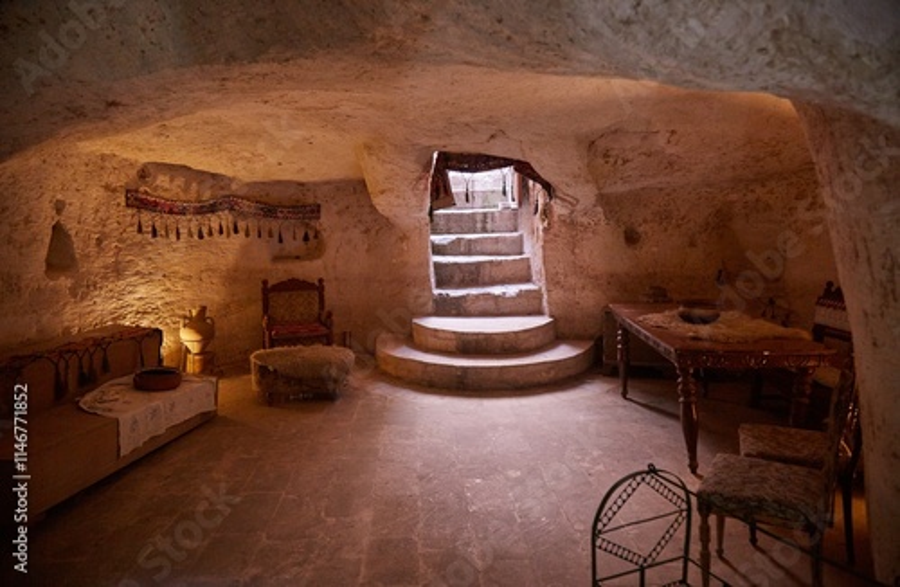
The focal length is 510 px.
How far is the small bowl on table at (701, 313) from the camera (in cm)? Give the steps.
Edge pixels: (677, 311), (720, 311)
Physical size ≈ 37.7 cm
Apparent size = 720 − 677 = 43 px
Distance = focal length × physical size ÷ apparent size = 510 × 37.7 ÷ 43 = 447.1 cm
